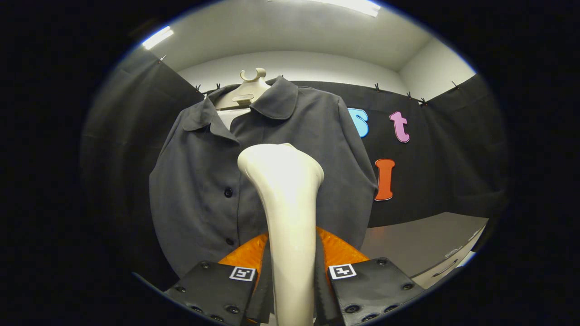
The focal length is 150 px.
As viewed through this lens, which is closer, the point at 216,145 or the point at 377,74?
the point at 216,145

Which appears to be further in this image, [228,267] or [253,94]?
[253,94]

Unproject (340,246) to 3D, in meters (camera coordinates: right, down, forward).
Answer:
(0.036, 0.071, 0.098)

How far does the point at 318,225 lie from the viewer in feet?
0.65

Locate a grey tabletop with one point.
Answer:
(421, 240)

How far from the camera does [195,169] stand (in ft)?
0.73

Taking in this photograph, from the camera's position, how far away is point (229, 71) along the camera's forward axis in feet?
5.30

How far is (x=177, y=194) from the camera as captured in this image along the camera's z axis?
210 mm

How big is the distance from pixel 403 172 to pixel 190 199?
1176 mm

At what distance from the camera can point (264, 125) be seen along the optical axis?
237 millimetres

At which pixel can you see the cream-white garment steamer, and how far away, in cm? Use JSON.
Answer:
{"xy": [285, 190], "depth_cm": 12.2}

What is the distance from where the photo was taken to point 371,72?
1561mm

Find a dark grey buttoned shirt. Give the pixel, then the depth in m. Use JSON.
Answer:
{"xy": [200, 181], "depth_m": 0.218}

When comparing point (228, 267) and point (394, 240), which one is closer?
point (228, 267)

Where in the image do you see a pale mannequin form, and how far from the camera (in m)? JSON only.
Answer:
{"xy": [246, 91], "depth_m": 0.284}

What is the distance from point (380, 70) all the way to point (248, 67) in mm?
2100

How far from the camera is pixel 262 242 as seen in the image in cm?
11.0

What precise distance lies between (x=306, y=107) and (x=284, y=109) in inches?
1.71

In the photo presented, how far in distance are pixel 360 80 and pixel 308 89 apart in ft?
6.37

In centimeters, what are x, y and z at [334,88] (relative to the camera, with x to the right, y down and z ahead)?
(31.4, -72.6, 98.4)

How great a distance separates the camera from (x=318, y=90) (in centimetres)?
27.3
